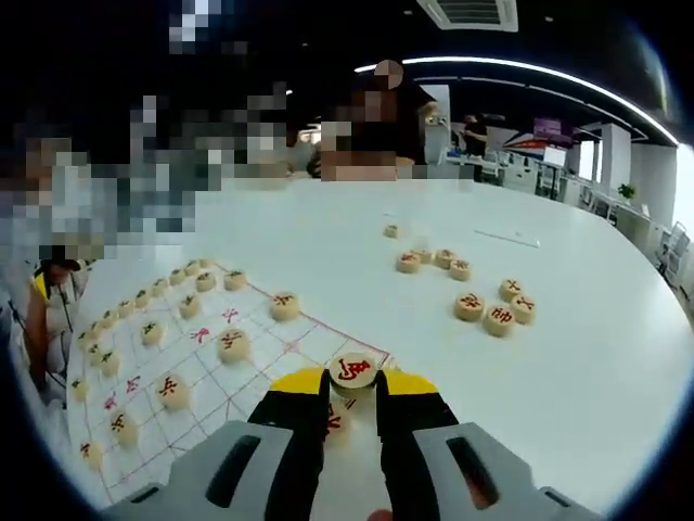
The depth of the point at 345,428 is 10.0 centimeters.
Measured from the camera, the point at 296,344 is 15.7 centimeters away.
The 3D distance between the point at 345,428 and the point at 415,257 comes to 18.4 centimeters.
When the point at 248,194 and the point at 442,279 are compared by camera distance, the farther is the point at 248,194.
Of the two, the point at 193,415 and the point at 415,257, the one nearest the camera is the point at 193,415.
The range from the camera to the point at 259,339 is 16.2 centimeters.
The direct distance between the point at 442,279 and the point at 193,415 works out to 24.5 centimeters.
